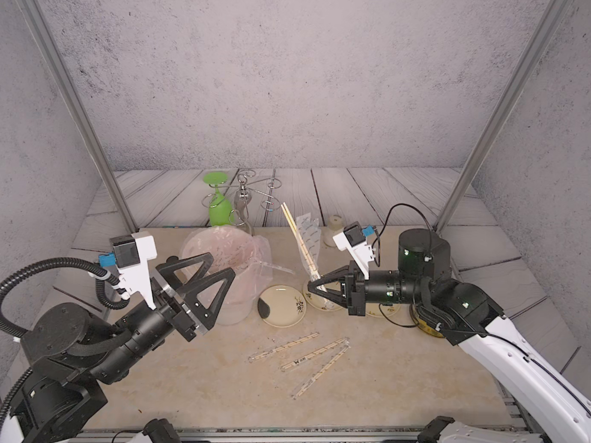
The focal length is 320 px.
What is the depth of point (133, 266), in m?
0.381
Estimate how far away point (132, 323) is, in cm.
40.1
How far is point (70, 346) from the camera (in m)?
0.315
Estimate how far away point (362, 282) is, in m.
0.511
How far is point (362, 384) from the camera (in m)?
0.861
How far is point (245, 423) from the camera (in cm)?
80.4
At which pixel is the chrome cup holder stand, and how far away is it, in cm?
(244, 189), 92.6 cm
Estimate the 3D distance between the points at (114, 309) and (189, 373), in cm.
54.8
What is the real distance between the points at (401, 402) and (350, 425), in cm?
15.0
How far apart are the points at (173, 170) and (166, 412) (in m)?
0.735
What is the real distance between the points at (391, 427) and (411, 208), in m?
0.632
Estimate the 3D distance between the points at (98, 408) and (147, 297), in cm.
14.5
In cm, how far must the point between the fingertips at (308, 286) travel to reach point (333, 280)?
5.3
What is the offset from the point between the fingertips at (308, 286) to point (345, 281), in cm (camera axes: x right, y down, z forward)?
5.6, -1.4, -4.7
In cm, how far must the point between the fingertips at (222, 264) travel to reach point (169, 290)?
8.3
